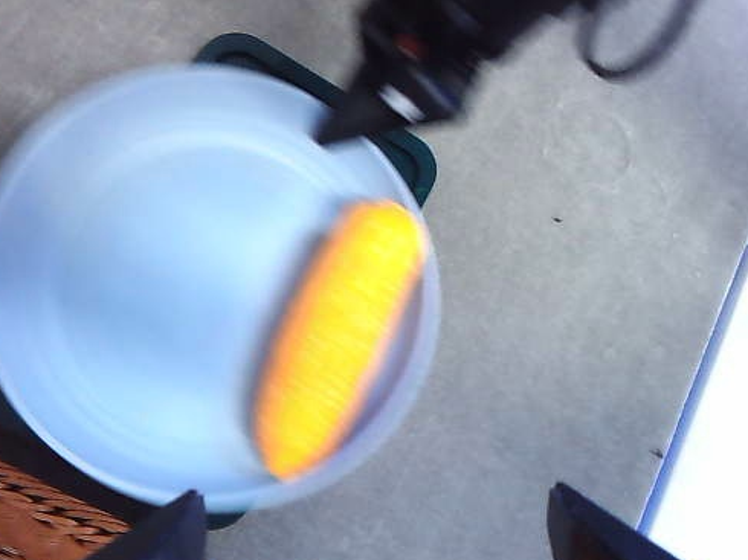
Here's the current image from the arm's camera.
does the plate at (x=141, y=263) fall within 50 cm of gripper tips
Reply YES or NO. YES
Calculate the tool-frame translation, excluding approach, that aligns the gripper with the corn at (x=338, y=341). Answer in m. left by 0.022, down by 0.054
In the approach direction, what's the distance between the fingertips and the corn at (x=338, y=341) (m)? 0.226
